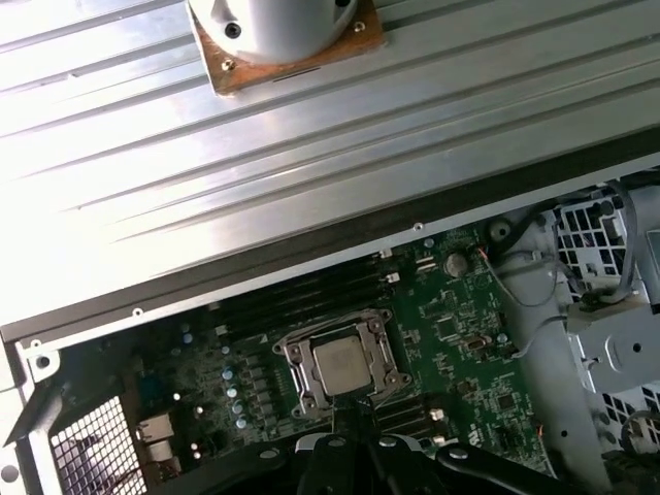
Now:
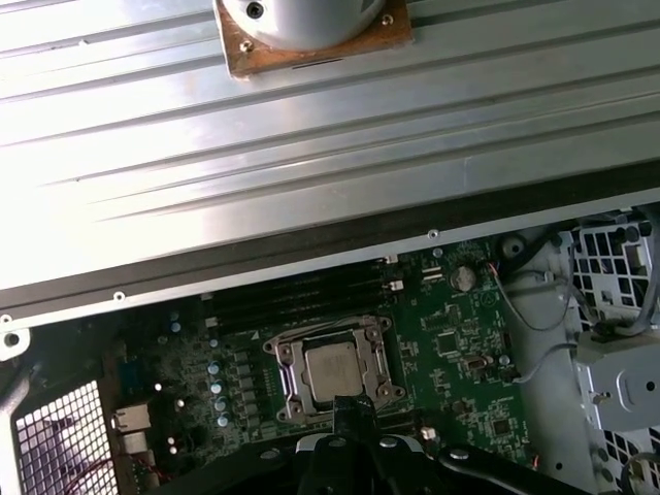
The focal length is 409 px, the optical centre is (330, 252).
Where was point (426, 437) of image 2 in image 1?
[435, 418]
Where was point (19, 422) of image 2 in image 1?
[53, 439]
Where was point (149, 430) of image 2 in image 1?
[172, 438]
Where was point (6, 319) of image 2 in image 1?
[36, 343]
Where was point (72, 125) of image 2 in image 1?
[69, 156]
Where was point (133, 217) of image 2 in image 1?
[136, 238]
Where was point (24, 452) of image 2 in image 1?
[61, 466]
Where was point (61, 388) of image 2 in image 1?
[88, 405]
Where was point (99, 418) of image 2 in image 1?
[124, 430]
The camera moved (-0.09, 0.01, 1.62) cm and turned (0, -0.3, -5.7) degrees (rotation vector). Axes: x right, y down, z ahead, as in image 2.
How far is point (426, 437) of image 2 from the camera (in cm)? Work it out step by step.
Match in image 1: (435, 418)
Lens distortion: small
Without the rotation = (435, 418) rotated by (0, 0.3, 5.7) degrees = (420, 428)
Parallax in y = 428 - 437 = -9 px, too small to triangulate
Estimated depth ≈ 30.4 cm
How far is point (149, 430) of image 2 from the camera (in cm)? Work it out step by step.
Match in image 1: (172, 438)
Lens distortion: small
Without the rotation = (172, 438) rotated by (0, 0.3, 5.7) degrees = (157, 421)
Parallax in y = 421 - 430 = -9 px, too small to triangulate
Estimated depth ≈ 29.7 cm
